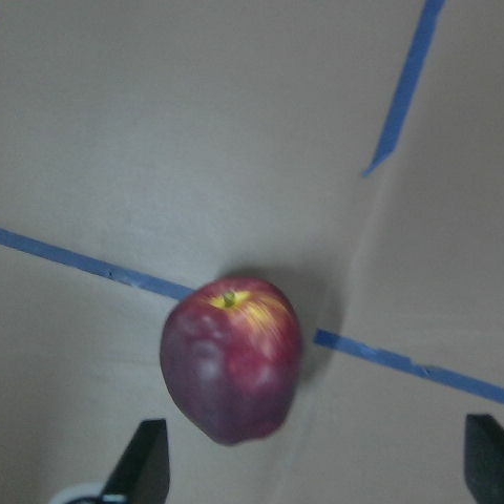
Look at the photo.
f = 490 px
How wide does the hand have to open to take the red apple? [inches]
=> ~2.9 in
